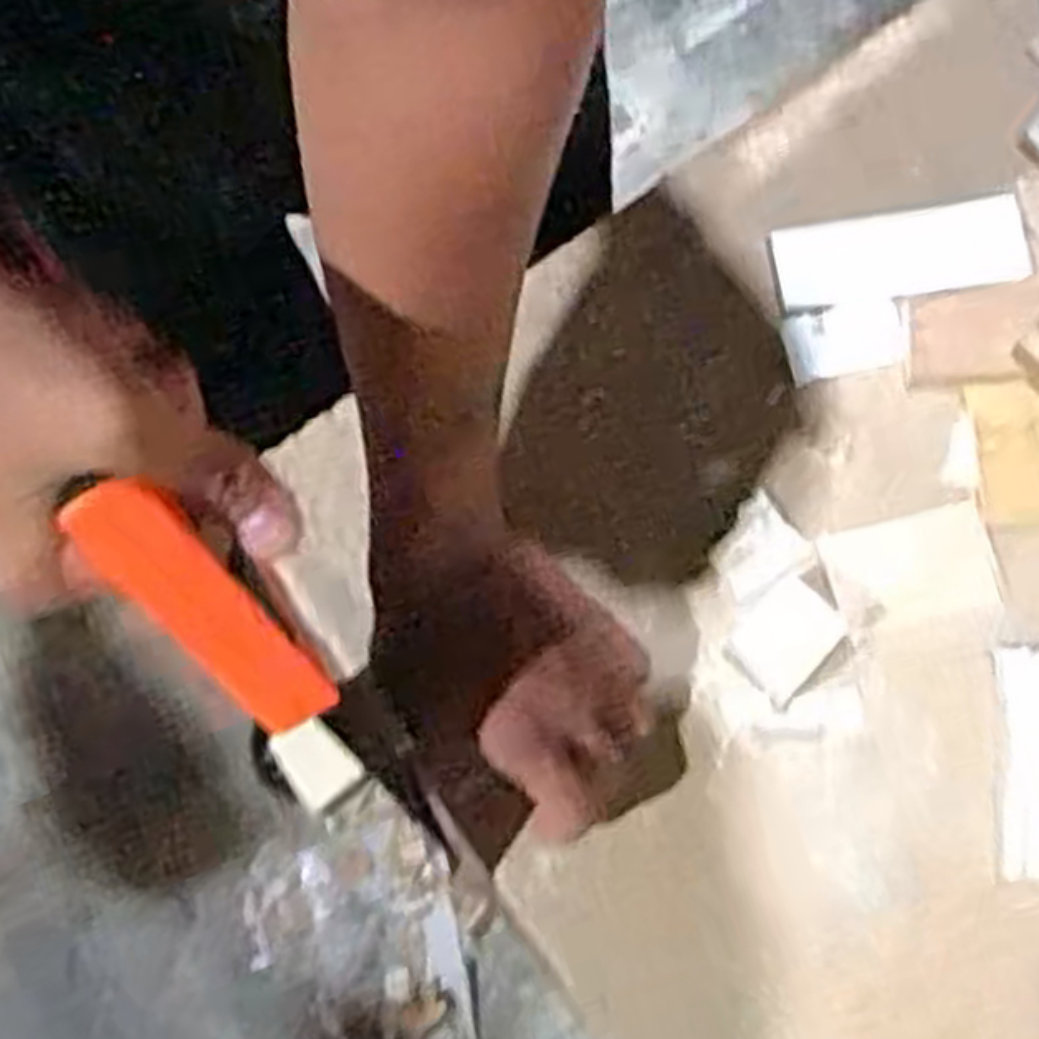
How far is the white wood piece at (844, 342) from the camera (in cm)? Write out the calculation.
Opposite edges: (786, 352), (905, 327)
True size ~ 5.8 cm
Size in pixels = sqrt((905 - 786)**2 + (352 - 327)**2) = 122 px
Focal length ~ 1260 px
Depth = focal length * true size / size in pixels = 1260 * 5.8 / 122 = 59.9 cm
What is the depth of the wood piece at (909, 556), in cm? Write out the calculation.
Opposite edges: (834, 590), (994, 550)
True size ~ 7.6 cm
Size in pixels = sqrt((994 - 834)**2 + (590 - 550)**2) = 165 px
Depth = focal length * true size / size in pixels = 1260 * 7.6 / 165 = 58.0 cm
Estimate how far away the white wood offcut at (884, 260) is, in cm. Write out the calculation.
Opposite edges: (773, 275), (1026, 235)
True size ~ 12.5 cm
Size in pixels = sqrt((1026 - 773)**2 + (275 - 235)**2) = 256 px
Depth = focal length * true size / size in pixels = 1260 * 12.5 / 256 = 61.5 cm
